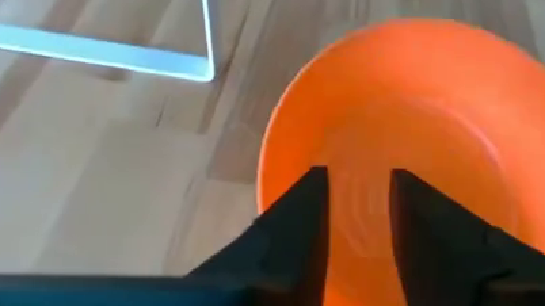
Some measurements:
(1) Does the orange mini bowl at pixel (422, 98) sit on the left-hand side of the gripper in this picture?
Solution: no
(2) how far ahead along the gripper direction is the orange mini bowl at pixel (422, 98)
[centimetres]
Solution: The orange mini bowl at pixel (422, 98): 4.7 centimetres.
